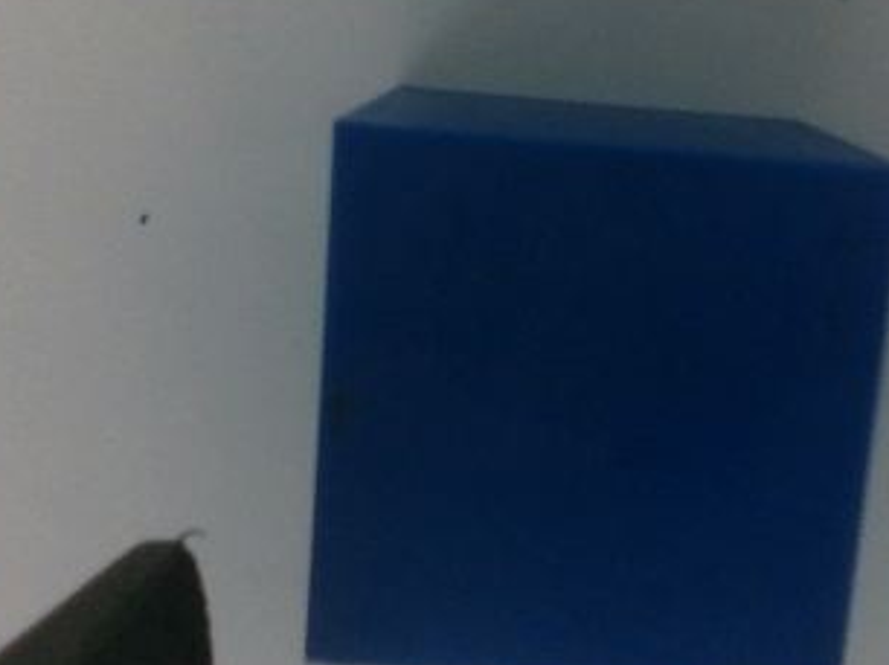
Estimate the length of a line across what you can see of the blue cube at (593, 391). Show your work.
Real span ≈ 5.2 cm
Opposite edges: (324, 372), (872, 411)
Span in the image = √((872 − 324)² + (411 − 372)²) = 549 px
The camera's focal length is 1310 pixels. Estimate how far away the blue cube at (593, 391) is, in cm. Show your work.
Depth = focal length × real span ÷ span in the image = 1310 × 5.2 ÷ 549 = 12.4 cm
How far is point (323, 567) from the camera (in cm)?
12.6
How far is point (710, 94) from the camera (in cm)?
16.4
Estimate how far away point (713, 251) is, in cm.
12.0
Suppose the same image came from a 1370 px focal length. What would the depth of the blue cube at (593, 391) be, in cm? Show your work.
Depth = focal length × real span ÷ span in the image = 1370 × 5.2 ÷ 549 = 13.0 cm
